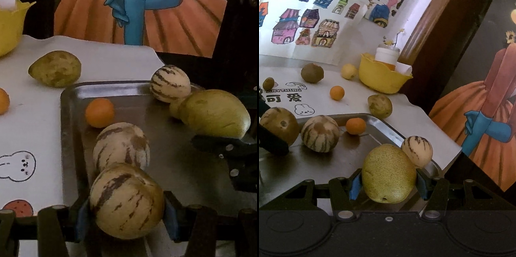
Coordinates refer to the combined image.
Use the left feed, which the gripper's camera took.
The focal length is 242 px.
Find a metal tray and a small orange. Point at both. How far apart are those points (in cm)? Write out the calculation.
Metal tray: pixel (72, 141), depth ≈ 22.7 cm
Small orange: pixel (99, 112), depth ≈ 25.0 cm
Gap across the image ≈ 3.7 cm
Depth gap = 25.0 − 22.7 = 2.3 cm
Total distance = √(gap across the image² + depth gap²) = √(3.7² + 2.3²) = 4.4 cm
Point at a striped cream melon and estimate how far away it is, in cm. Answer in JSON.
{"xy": [126, 201], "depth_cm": 12.8}
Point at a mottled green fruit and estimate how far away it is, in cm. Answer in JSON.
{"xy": [55, 68], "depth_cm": 30.1}
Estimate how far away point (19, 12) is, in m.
0.352
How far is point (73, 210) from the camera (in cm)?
11.5
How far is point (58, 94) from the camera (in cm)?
31.6
